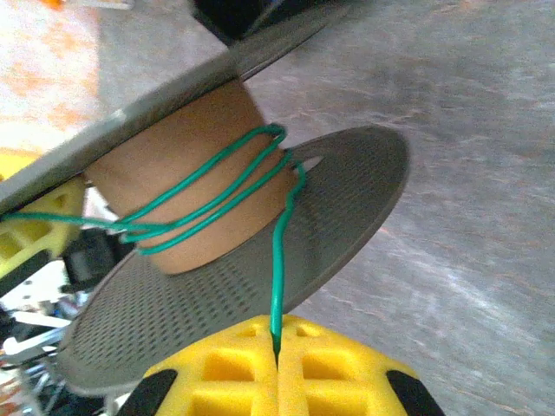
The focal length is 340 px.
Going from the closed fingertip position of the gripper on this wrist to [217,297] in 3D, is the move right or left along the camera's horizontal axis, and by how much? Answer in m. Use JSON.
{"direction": "left", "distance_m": 0.024}

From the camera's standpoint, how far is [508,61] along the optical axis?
20.2cm

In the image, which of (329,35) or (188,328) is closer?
(188,328)

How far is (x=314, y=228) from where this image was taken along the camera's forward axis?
0.13m

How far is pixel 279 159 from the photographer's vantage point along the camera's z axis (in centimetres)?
15.3

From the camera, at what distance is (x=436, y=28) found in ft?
0.73

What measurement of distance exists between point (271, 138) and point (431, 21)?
0.16 m

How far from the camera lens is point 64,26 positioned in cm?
58.3

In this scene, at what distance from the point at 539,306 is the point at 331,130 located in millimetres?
196

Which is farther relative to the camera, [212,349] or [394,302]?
[394,302]

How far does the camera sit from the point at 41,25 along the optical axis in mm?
560

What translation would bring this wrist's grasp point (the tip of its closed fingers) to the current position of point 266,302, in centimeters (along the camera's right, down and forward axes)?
(-0.5, -0.3, 1.7)

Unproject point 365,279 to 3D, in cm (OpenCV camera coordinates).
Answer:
(7.6, 6.7, 30.6)

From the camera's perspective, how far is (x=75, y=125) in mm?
689

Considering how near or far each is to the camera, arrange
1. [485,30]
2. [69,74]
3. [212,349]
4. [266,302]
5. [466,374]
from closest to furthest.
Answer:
[212,349] → [266,302] → [485,30] → [466,374] → [69,74]

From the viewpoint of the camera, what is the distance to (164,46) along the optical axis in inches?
17.24

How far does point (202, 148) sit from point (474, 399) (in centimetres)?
28.2

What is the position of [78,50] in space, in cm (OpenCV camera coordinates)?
(-37.2, -28.4, 61.7)

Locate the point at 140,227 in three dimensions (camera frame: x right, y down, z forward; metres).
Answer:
(-0.059, 0.009, 0.141)

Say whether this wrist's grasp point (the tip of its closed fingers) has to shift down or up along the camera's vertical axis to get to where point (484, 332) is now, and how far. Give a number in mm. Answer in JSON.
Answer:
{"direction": "down", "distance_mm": 58}

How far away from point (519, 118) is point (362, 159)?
0.398 feet

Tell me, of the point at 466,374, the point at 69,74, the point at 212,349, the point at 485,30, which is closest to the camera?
the point at 212,349

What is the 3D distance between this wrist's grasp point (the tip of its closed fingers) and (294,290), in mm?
14

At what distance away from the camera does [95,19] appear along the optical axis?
1.806ft

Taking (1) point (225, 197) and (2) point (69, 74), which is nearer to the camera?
(1) point (225, 197)

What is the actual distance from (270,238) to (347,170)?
4.8 cm

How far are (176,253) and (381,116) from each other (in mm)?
192
